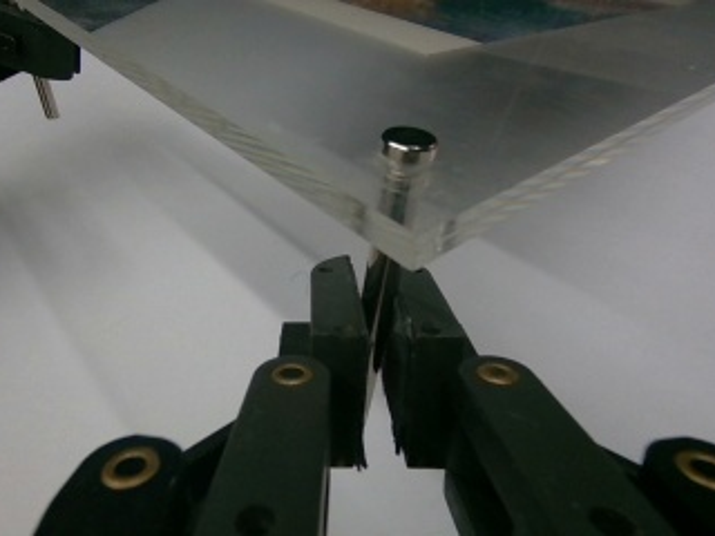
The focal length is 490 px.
measured depth of the matching pin at (407, 157) (centimeters)	7.8
spatial distance pixel (12, 242) to the matching pin at (407, 157) (centimeters)	27.0
range to pixel (559, 262) (centimeters)	18.7
